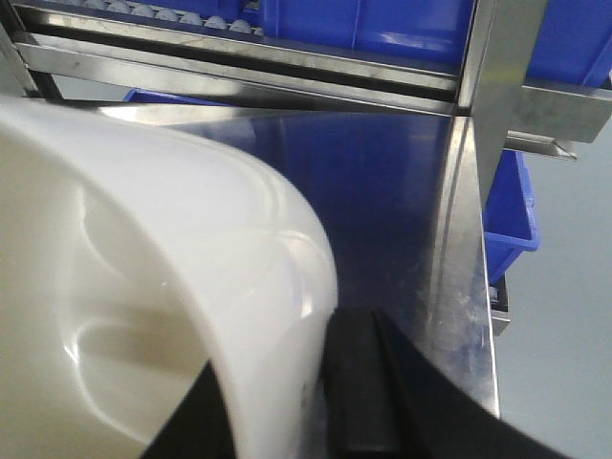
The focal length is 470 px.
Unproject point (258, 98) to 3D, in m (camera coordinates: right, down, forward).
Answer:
(-0.060, -0.150, 0.608)

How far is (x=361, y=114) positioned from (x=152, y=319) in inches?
18.83

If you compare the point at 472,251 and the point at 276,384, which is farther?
the point at 472,251

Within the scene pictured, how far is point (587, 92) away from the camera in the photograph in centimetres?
58.3

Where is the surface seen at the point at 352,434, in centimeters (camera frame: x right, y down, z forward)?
(0.8, 3.6, 7.8)

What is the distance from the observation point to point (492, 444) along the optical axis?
6.5cm

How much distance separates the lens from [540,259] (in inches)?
52.47

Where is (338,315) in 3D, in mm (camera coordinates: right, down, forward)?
(8, 24, 112)

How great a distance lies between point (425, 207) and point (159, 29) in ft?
1.357

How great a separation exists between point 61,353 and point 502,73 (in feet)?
1.601

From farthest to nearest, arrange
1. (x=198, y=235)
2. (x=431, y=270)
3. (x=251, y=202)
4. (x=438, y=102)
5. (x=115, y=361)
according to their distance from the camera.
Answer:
(x=438, y=102) > (x=431, y=270) > (x=115, y=361) > (x=251, y=202) > (x=198, y=235)

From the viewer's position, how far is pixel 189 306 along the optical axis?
0.245ft

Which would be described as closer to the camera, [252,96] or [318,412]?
[318,412]

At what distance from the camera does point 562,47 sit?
0.558m

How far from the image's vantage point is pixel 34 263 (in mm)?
161

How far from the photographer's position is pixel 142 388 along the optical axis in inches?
6.57

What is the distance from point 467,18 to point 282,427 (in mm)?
525

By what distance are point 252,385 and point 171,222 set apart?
0.031 meters

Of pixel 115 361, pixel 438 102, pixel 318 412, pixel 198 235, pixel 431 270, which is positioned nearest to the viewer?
pixel 198 235

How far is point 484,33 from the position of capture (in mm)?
487

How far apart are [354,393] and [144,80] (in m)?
0.612

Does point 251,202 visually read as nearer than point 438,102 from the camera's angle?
Yes

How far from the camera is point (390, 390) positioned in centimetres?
8.6
